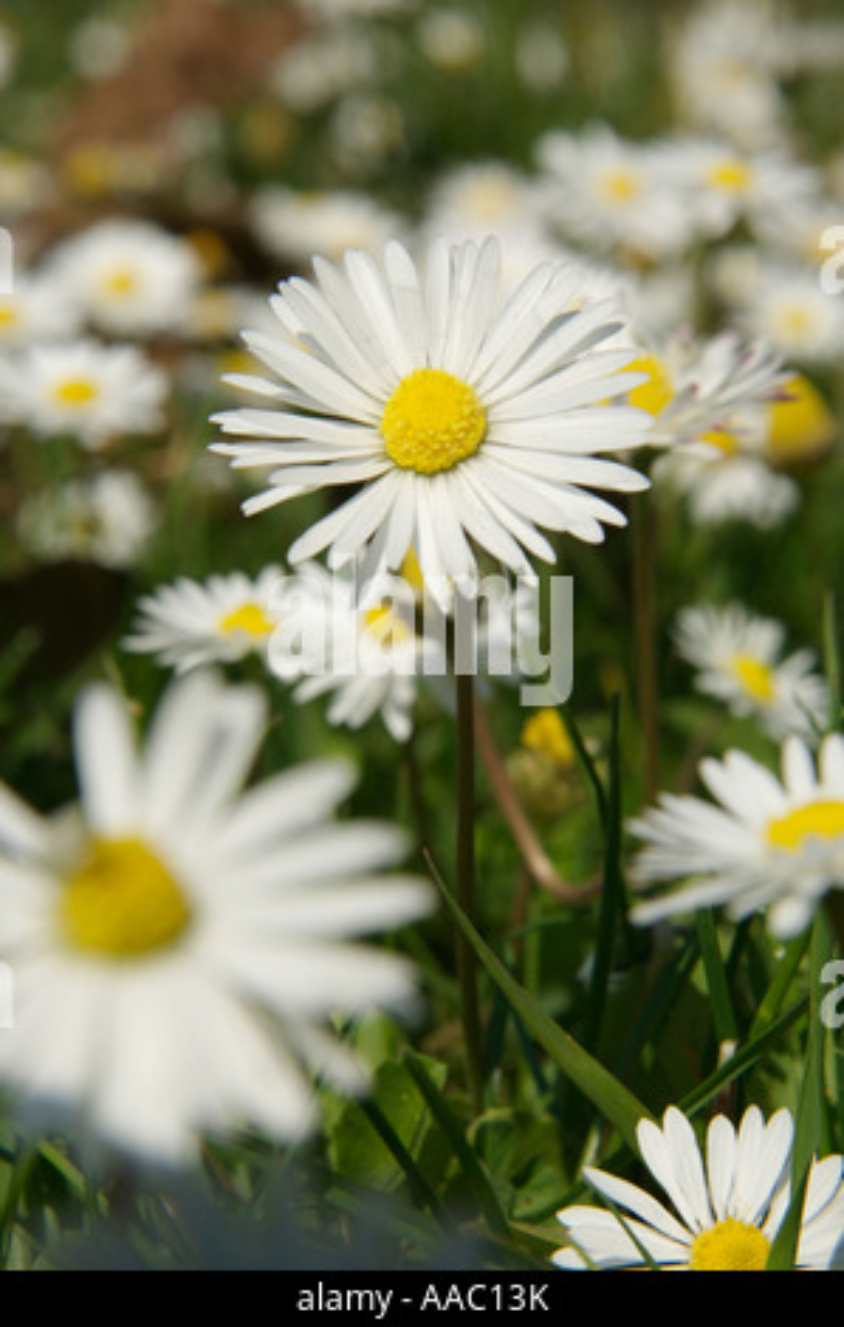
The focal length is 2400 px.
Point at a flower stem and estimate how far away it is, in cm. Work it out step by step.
Pixel: (467, 887)
Opposite edges: (461, 673), (478, 1113)
Span in the image = sqrt((478 - 461)**2 + (1113 - 673)**2) = 440 px
Real span ~ 2.7 cm
Depth = focal length * real span / span in the image = 2400 * 2.7 / 440 = 14.7 cm
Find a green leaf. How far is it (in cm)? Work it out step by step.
Pixel: (557, 1037)
Opposite edges: (436, 871), (636, 1147)
Span in the image = sqrt((636 - 436)**2 + (1147 - 871)**2) = 341 px
Real span ~ 1.9 cm
Depth = focal length * real span / span in the image = 2400 * 1.9 / 341 = 13.4 cm
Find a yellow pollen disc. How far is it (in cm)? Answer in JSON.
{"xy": [122, 902], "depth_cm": 10.5}
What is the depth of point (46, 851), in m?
0.106
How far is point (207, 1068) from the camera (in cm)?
10.1
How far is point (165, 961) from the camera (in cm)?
10.5
